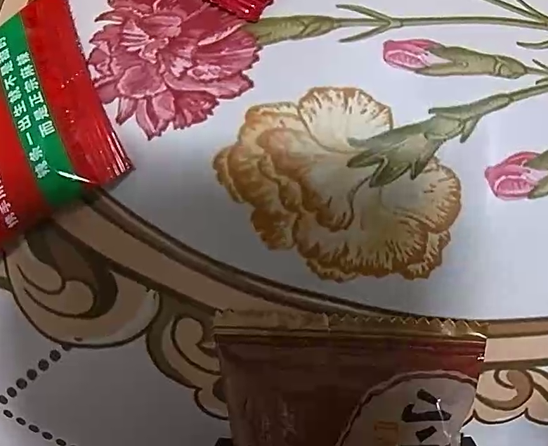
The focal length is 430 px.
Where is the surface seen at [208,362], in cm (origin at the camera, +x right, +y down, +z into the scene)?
(-2.2, 4.3, 13.0)

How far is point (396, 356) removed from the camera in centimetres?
9.0

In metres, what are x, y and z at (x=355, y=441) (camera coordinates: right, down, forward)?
(0.019, 0.051, 0.091)

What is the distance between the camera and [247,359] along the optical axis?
9.9 centimetres

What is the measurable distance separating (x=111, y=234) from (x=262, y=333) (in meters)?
0.07

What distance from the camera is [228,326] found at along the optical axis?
0.10 metres

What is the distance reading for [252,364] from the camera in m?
0.10

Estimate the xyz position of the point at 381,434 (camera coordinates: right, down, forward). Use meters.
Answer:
(0.025, 0.049, 0.090)

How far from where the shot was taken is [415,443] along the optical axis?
0.289 feet

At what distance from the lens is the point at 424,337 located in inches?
3.54

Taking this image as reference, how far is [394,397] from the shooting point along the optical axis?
0.09 meters

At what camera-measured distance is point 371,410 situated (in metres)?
0.09

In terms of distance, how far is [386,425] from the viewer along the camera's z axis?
0.09 metres
